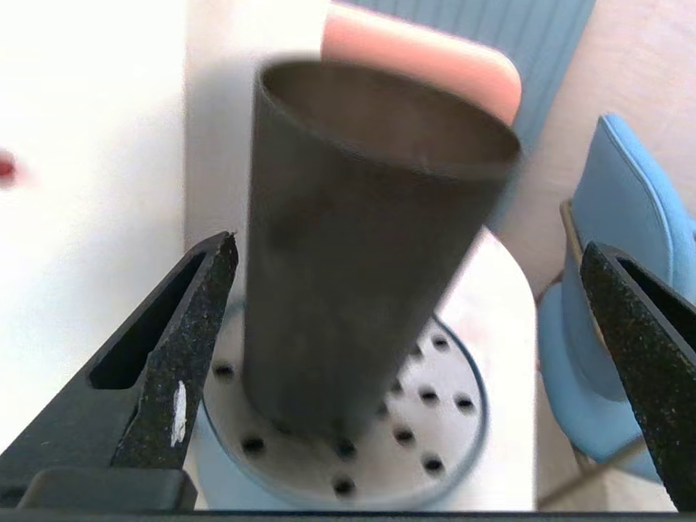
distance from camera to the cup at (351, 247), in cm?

13.8 cm

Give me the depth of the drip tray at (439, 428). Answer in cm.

20.2 cm

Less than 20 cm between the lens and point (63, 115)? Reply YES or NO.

YES

